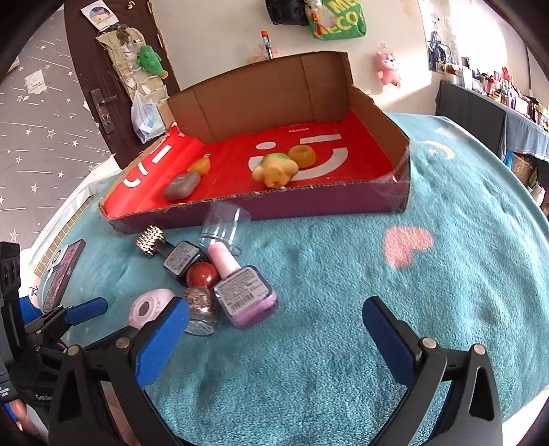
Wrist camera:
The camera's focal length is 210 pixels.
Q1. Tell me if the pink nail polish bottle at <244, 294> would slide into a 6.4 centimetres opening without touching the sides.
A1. Yes

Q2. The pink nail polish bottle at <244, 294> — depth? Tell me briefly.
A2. Looking through the camera, the pink nail polish bottle at <244, 294> is about 5.1 inches away.

